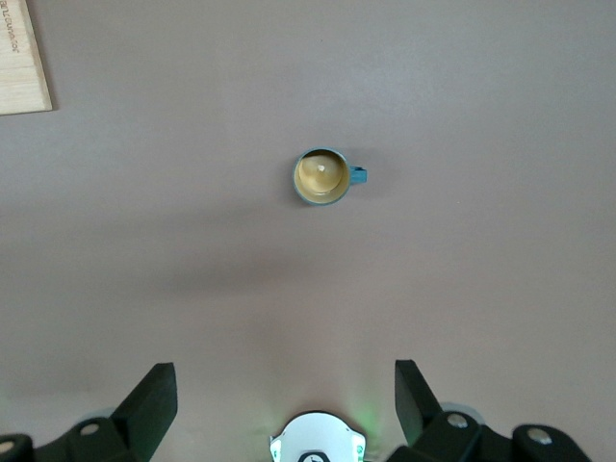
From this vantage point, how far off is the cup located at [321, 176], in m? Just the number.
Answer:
0.607
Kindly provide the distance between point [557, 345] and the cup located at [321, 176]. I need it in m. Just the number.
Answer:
0.533
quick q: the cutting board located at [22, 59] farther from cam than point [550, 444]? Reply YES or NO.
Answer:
YES.
